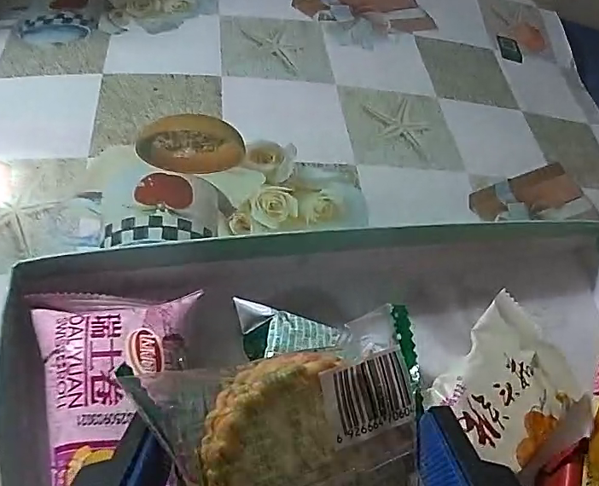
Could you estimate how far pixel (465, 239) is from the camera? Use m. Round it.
0.23
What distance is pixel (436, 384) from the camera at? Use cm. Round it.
21
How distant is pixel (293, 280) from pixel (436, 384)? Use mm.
75
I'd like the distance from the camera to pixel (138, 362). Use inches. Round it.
6
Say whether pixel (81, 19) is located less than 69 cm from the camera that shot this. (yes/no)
yes
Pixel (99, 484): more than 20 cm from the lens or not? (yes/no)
no
